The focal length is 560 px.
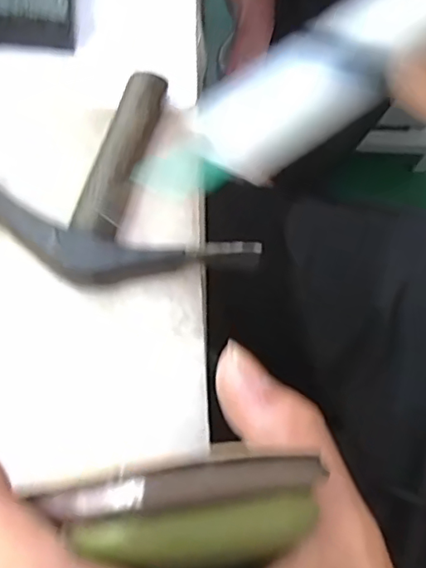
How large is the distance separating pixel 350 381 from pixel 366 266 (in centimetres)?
8.7

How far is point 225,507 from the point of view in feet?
0.401

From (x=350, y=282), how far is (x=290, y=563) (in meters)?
0.310

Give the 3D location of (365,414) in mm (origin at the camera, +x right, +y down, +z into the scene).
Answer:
(112, 96, 418)

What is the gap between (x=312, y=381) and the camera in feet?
1.416

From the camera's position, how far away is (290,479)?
134 millimetres

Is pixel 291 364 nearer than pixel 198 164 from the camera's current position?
No

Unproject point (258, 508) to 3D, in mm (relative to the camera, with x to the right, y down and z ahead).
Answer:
(10, 51, 128)

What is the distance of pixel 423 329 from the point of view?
41.1cm

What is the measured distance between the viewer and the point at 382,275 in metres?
0.416

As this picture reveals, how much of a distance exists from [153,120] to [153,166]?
0.027 meters

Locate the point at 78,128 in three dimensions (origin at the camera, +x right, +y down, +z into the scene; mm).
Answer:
(-81, -93, 332)

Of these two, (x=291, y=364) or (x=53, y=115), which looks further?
(x=291, y=364)

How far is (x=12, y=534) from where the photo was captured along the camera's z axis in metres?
0.108

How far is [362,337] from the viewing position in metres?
0.425

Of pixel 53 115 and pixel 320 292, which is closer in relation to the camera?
pixel 53 115

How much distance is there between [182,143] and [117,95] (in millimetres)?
50

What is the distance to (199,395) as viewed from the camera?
290mm

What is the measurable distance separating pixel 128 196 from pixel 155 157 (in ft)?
0.098

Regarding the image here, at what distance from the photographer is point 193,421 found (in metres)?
0.287

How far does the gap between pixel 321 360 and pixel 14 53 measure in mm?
301
